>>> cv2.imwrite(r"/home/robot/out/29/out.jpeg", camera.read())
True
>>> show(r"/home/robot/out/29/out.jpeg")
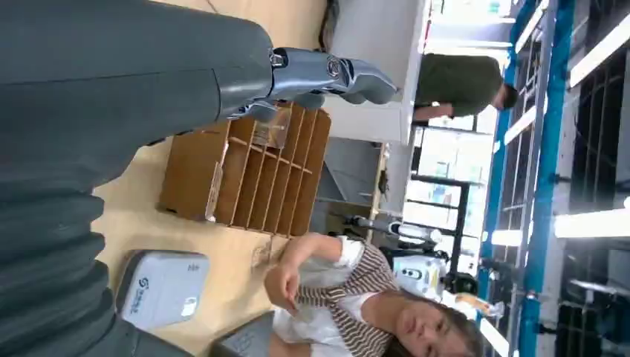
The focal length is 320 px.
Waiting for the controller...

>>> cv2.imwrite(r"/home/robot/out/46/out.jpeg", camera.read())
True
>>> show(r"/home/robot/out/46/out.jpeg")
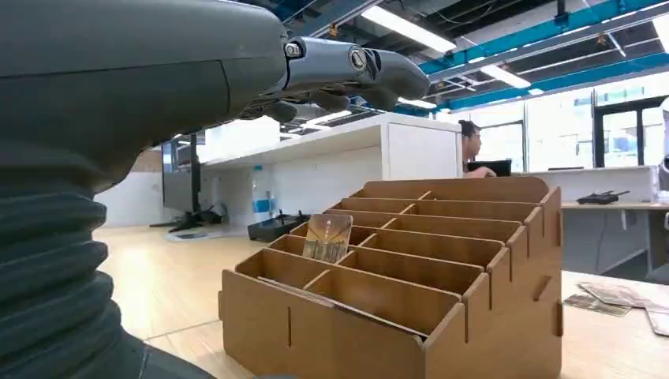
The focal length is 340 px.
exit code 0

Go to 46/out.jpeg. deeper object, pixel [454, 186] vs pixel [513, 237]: Pixel [454, 186]
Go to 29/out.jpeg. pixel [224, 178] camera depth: 15.2 inches
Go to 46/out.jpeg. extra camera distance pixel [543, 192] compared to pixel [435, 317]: 2.7 inches
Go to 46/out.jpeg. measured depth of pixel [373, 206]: 13.6 inches
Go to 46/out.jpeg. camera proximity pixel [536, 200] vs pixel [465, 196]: Pixel [536, 200]
